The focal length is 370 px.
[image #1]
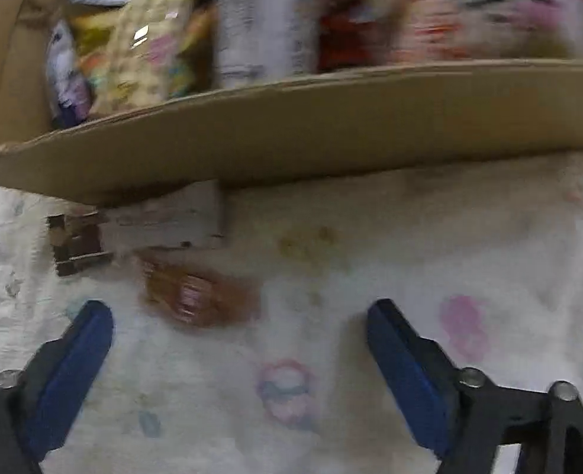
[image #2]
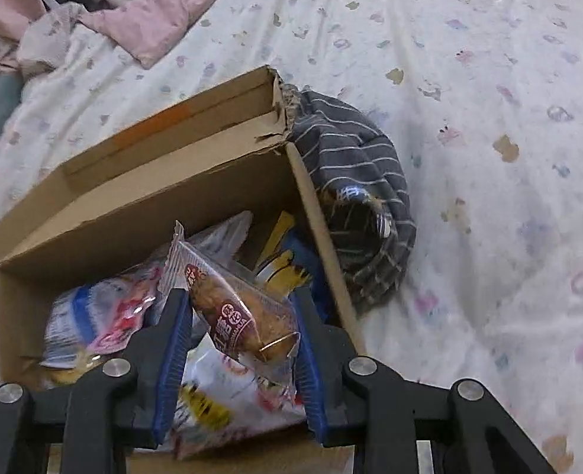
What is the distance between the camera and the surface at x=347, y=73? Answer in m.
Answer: 0.406
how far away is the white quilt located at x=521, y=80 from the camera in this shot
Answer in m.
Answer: 0.304
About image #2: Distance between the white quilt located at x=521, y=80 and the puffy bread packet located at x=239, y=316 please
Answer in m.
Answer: 0.375
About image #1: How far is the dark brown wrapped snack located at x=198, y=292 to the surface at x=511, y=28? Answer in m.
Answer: 0.145
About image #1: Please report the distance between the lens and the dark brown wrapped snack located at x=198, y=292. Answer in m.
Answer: 0.144
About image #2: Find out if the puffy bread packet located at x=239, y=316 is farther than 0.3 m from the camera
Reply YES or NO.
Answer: NO
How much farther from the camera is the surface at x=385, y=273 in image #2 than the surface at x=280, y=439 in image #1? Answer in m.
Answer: 0.144
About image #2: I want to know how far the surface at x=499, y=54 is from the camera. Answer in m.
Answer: 0.330
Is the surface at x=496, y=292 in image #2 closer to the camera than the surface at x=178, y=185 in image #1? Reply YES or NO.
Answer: NO
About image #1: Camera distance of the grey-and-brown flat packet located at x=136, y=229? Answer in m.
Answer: 0.151
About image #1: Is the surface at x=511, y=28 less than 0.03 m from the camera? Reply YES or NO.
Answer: NO
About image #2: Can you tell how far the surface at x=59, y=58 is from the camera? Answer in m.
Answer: 0.616
